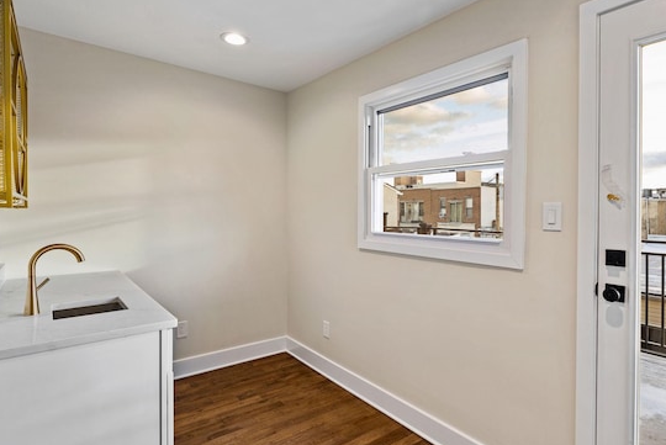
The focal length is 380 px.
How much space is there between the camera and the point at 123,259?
276 centimetres

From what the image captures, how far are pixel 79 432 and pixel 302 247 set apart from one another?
2.11 m

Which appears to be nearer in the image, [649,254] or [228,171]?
[649,254]

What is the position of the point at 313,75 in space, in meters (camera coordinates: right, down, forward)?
(-0.15, -1.17, 3.01)

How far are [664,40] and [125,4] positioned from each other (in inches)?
97.4

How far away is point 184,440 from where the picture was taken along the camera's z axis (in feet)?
7.12

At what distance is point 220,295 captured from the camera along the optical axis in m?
3.17

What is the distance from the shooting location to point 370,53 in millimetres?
2545

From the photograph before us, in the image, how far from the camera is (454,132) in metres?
2.12

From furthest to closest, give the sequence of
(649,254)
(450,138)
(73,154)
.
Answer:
1. (73,154)
2. (450,138)
3. (649,254)

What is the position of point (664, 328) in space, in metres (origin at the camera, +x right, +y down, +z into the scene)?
(1.22, 0.39, 1.33)

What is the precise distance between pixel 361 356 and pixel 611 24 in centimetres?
229

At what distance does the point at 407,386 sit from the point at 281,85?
2.55m

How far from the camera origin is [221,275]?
10.4 feet

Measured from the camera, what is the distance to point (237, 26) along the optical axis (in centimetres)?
226

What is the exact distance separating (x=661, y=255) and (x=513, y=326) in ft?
2.16

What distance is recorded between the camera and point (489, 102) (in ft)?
6.35

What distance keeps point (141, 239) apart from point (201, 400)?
1.21m

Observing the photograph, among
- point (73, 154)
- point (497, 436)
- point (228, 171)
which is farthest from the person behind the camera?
point (228, 171)

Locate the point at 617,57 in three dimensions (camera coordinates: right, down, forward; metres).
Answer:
(1.08, -0.63, 1.38)

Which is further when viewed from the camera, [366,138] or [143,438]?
[366,138]

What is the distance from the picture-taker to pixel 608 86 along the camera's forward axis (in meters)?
1.40

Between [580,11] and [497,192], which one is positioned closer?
[580,11]
